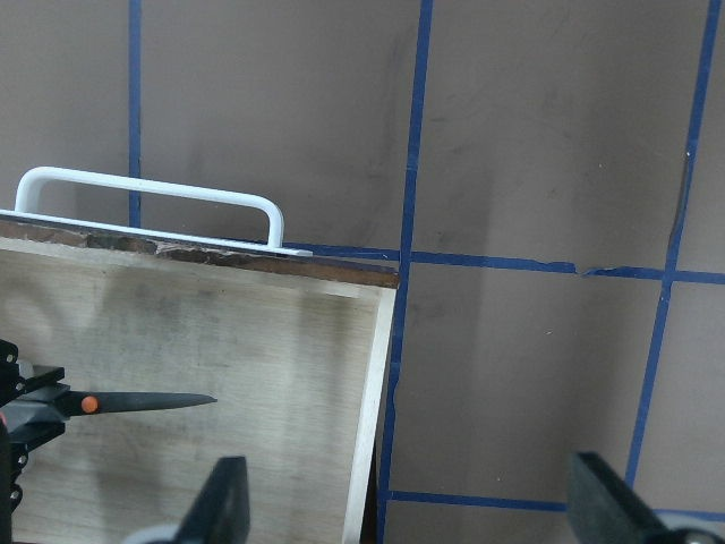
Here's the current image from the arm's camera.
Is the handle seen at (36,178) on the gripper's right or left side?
Left, judging by the image.
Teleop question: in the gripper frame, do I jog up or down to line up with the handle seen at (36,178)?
Shift up.
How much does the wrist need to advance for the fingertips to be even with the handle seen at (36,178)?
6.5in or so.
